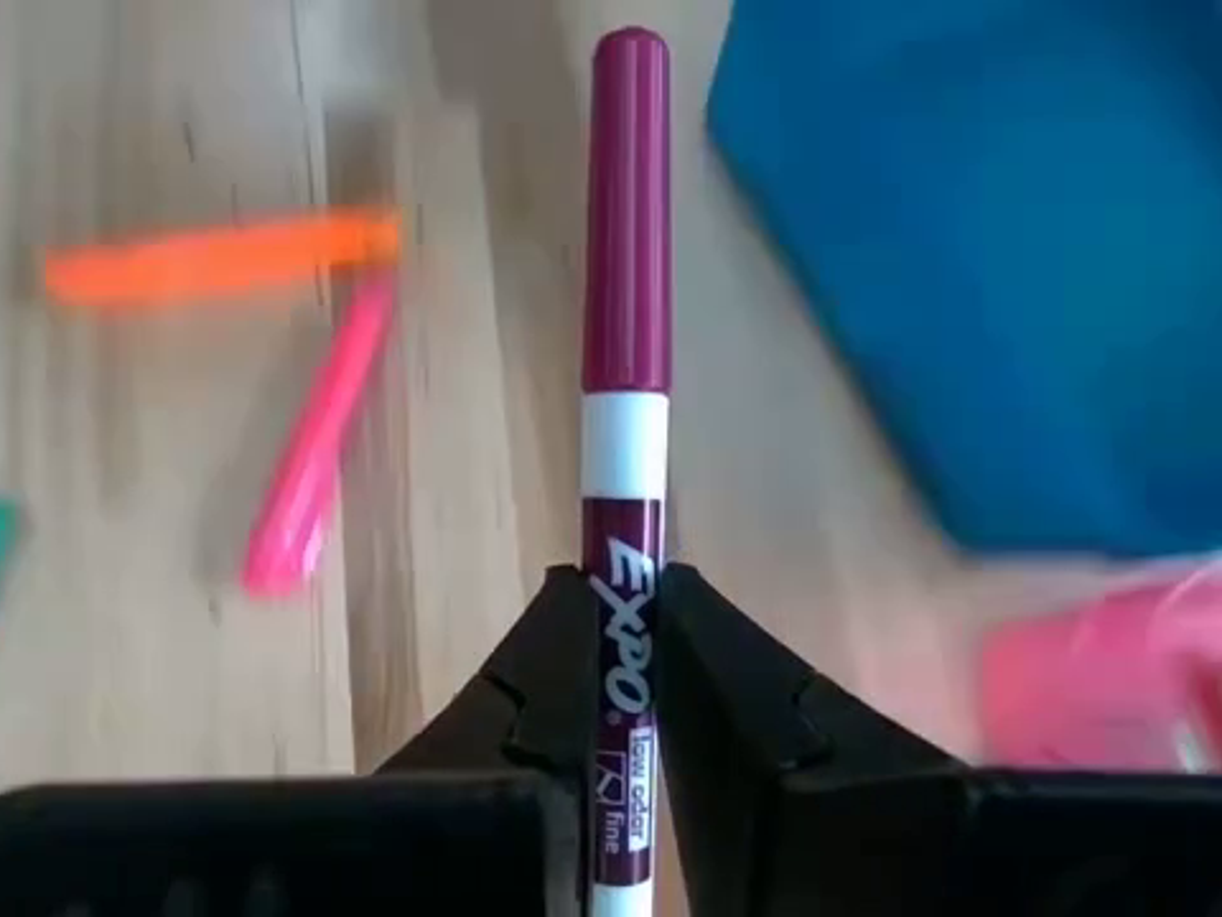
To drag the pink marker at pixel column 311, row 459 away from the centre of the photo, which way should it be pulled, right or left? left
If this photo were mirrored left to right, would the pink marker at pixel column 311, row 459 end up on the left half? no
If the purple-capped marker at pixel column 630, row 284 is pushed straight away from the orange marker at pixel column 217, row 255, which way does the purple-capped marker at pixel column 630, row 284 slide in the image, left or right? right
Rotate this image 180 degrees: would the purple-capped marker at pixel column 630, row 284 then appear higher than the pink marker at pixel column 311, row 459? no
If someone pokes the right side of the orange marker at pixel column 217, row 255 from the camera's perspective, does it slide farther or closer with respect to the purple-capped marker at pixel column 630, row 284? farther
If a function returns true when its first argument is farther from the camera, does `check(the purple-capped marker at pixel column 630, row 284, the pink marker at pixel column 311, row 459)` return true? no
